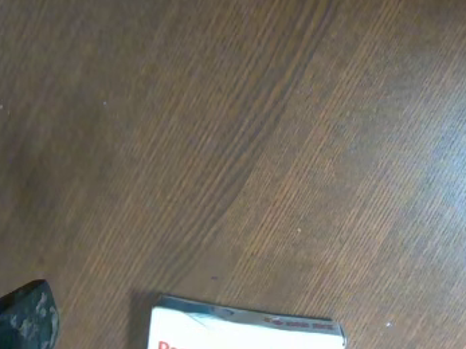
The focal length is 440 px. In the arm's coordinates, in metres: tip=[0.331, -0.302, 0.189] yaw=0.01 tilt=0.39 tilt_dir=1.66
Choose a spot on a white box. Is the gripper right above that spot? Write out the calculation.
White box: pixel (220, 348)
Going straight down, the gripper lands at: (276, 187)
Offset right in the picture ≈ -0.033 m
Offset up in the picture ≈ -0.097 m
Picture right, in the arm's axes = (cos(yaw), sin(yaw)) = (cos(0.01), sin(0.01)) = (1.000, 0.010)
Picture up, in the arm's axes = (-sin(yaw), cos(yaw)) = (-0.010, 1.000)
Move = offset right * picture right + offset up * picture up = -0.033 * (1.000, 0.010) + (-0.097) * (-0.010, 1.000) = (-0.032, -0.097) m
Goal = tip + move = (0.331, -0.302) + (-0.032, -0.097) = (0.299, -0.399) m
Distance to move = sqrt((-0.032)^2 + (-0.097)^2) = 0.102 m
Lined up (within 0.02 m)? 0.102 >= 0.02, so no
